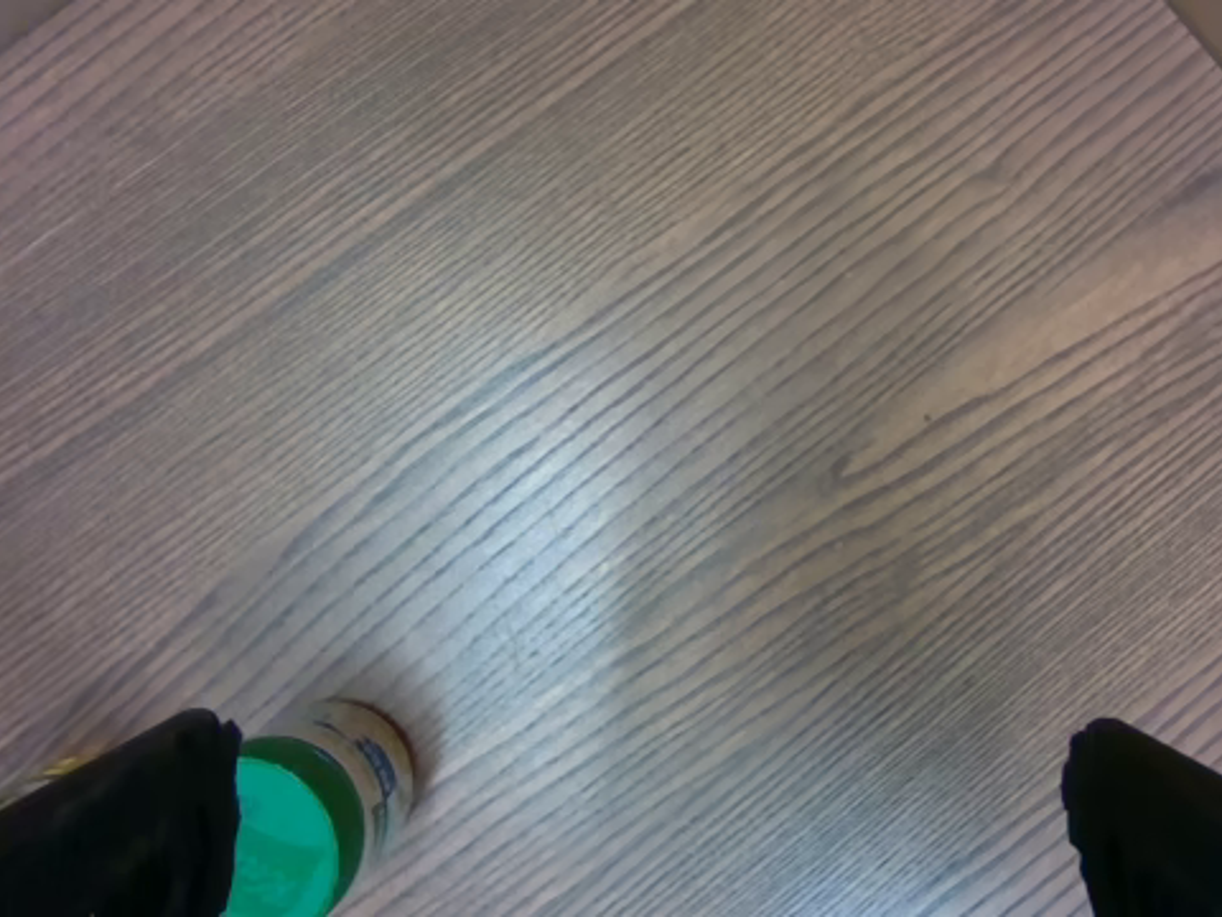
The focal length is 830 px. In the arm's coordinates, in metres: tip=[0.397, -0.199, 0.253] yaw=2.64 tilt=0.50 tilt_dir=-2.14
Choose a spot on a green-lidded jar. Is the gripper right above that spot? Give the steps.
Green-lidded jar: at (327, 773)
Where the gripper would land: (651, 580)
Error right in the picture ≈ -0.109 m
Error up in the picture ≈ -0.060 m
Picture right, in the arm's axes = (cos(yaw), sin(yaw)) = (cos(2.64), sin(2.64)) = (-0.877, 0.481)
Picture up, in the arm's axes = (-sin(yaw), cos(yaw)) = (-0.481, -0.877)
Move = error right × picture right + error up × picture up = -0.109 × (-0.877, 0.481) + (-0.060) × (-0.481, -0.877) = (0.124, 0.000) m
Target = tip + move = (0.397, -0.199) + (0.124, 0.000) = (0.521, -0.199) m
Length of the move = √(0.124² + 0.000²) = 0.124 m
Lined up (within 0.02 m)? 0.124 ≥ 0.02, so no
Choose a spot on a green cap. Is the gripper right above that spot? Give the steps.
Green cap: at (286, 854)
Where the gripper would land: (651, 580)
Error right in the picture ≈ -0.117 m
Error up in the picture ≈ -0.082 m
Picture right, in the arm's axes = (cos(yaw), sin(yaw)) = (cos(2.64), sin(2.64)) = (-0.877, 0.481)
Picture up, in the arm's axes = (-sin(yaw), cos(yaw)) = (-0.481, -0.877)
Move = error right × picture right + error up × picture up = -0.117 × (-0.877, 0.481) + (-0.082) × (-0.481, -0.877) = (0.142, 0.016) m
Target = tip + move = (0.397, -0.199) + (0.142, 0.016) = (0.539, -0.183) m
Length of the move = √(0.142² + 0.016²) = 0.143 m
Lined up (within 0.02 m)? 0.143 ≥ 0.02, so no
